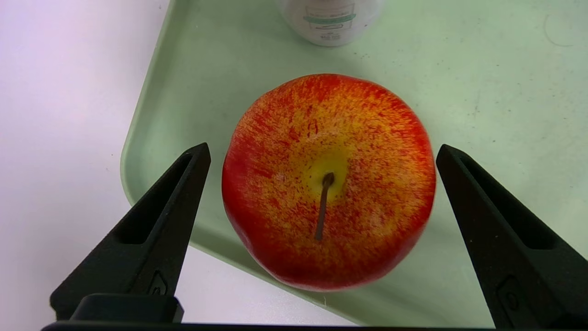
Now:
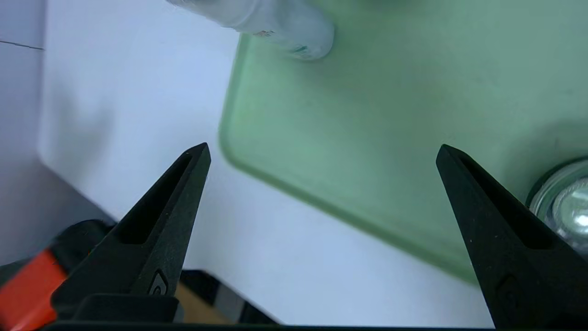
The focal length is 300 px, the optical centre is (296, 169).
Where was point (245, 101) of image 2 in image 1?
[183, 102]
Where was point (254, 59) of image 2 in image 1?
[205, 24]
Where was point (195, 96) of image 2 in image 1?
[68, 78]
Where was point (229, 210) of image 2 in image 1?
hidden
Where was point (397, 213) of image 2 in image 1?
[452, 307]
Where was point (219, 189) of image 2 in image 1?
hidden
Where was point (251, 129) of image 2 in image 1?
hidden
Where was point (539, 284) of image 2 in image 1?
on the gripper
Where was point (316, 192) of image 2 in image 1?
hidden
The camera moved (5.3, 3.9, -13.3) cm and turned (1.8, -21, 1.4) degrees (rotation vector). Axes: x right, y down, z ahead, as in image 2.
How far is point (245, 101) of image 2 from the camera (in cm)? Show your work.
Match in image 1: (183, 102)
Lens distortion: small
Corrected for the turn = (183, 102) rotated by (-1.8, 21, -1.4) degrees = (297, 117)
Shift in x = 297 − 245 = 52 px
Pixels from centre = 297 − 296 = 1 px
Depth = (focal length × move right − pixels from centre × move ahead) ÷ shift = (300 × 5.3 − 1 × (-13.3)) ÷ 52 = (1590 − (-13.3)) ÷ 52 = 1603.3 ÷ 52 = 30.8 cm
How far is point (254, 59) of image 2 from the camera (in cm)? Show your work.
Match in image 1: (205, 24)
Lens distortion: small
Corrected for the turn = (205, 24) rotated by (-1.8, 21, -1.4) degrees = (315, 42)
Shift in x = 315 − 254 = 61 px
Pixels from centre = 315 − 296 = 19 px
Depth = (focal length × move right − pixels from centre × move ahead) ÷ shift = (300 × 5.3 − 19 × (-13.3)) ÷ 61 = (1590 − (-252.7)) ÷ 61 = 1842.7 ÷ 61 = 30.2 cm
